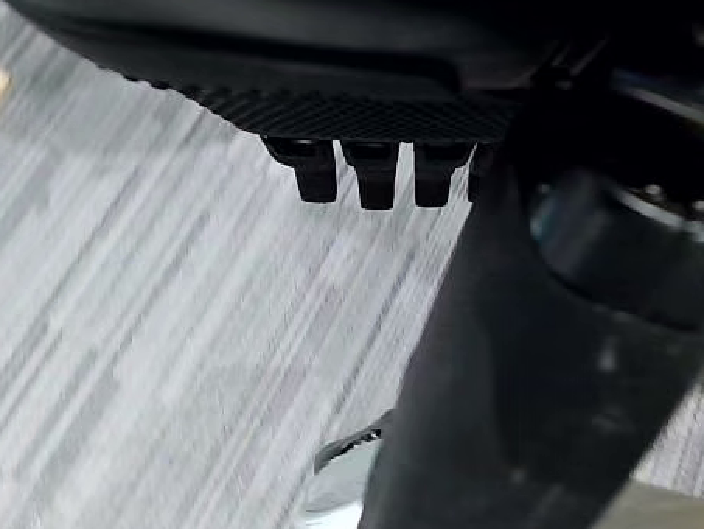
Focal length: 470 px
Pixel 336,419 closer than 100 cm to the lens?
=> Yep.
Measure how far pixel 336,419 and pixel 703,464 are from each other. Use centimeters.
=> Approximately 46.5 cm.
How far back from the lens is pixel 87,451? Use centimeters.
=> The camera is 64.5 cm from pixel 87,451.
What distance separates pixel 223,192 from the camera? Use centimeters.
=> It's roughly 73.1 cm from the lens.
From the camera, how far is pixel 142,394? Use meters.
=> 0.659 m, roughly.
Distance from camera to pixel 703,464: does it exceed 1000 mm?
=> Nope.
